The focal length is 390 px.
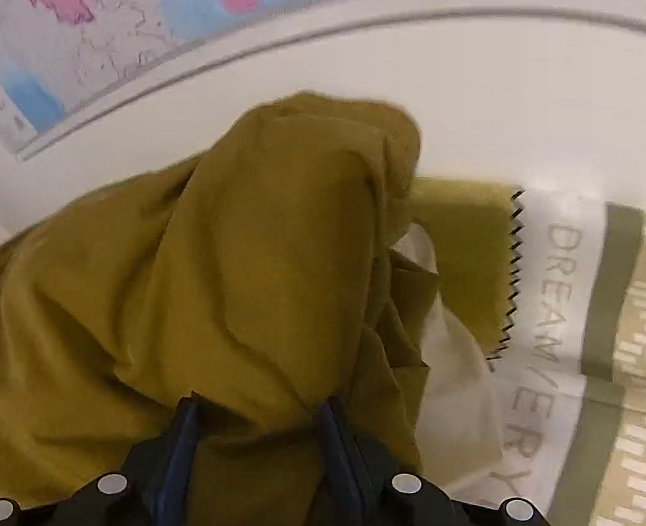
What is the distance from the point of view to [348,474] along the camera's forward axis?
76 mm

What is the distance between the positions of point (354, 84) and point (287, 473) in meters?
0.177

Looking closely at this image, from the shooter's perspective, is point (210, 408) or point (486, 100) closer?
point (210, 408)

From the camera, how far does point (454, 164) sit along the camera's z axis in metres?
0.198

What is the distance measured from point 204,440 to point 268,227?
2.67 inches

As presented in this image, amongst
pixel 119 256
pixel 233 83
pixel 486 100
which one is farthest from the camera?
pixel 233 83

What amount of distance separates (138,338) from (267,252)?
0.051 meters

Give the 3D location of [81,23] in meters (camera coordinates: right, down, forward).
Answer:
(-0.160, -0.182, 0.206)

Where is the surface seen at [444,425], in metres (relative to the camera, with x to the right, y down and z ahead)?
(0.049, 0.061, 0.139)

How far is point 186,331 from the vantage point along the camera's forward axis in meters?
0.114

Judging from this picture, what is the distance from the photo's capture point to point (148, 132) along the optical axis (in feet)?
0.929

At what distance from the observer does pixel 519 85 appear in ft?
0.489

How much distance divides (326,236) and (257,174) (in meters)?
0.035

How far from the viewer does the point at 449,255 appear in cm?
22.1

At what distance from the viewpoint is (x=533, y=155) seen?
0.560 feet

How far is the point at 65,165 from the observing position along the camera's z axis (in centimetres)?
38.9

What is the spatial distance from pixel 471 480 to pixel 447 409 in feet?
0.103

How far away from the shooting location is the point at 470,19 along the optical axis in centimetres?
13.5

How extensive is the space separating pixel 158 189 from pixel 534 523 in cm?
16.7

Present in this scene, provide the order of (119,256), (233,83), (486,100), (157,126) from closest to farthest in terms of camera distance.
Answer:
(119,256)
(486,100)
(233,83)
(157,126)

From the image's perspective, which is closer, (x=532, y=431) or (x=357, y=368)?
(x=357, y=368)

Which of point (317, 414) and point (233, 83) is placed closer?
point (317, 414)

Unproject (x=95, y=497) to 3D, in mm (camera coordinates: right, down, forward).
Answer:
(-43, 45, 57)
